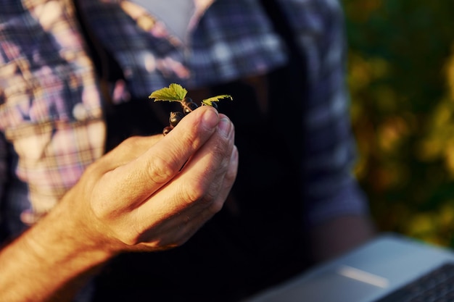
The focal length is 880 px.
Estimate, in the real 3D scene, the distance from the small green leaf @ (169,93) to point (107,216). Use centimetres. 8.7 centimetres.
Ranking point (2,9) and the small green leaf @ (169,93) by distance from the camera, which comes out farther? Point (2,9).
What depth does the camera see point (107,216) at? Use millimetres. 547 millimetres.
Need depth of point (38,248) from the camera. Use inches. 24.9 inches.
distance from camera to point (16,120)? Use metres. 0.707 metres.
